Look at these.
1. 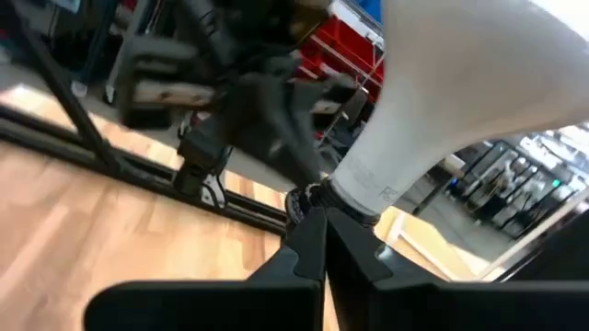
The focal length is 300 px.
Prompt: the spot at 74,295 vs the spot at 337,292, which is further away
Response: the spot at 74,295

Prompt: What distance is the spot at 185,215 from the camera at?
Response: about 52.2cm

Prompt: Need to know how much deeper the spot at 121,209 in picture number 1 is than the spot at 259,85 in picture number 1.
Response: about 25.4cm

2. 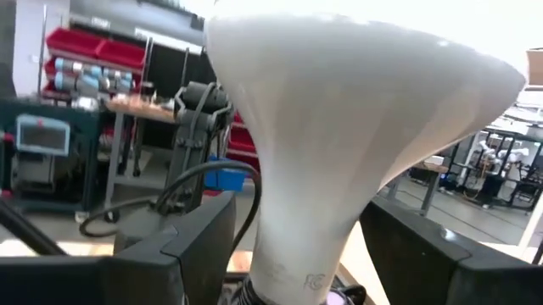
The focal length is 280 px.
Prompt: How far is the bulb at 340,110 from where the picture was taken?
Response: about 7.0cm

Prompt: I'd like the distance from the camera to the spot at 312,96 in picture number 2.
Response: about 7.1cm

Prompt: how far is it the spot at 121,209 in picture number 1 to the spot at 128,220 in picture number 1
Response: about 2.4cm

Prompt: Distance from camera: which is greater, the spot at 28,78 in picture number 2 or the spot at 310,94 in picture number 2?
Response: the spot at 28,78 in picture number 2

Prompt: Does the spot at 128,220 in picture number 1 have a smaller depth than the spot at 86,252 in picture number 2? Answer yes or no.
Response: yes

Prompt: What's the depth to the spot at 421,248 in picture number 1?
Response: about 104.8cm

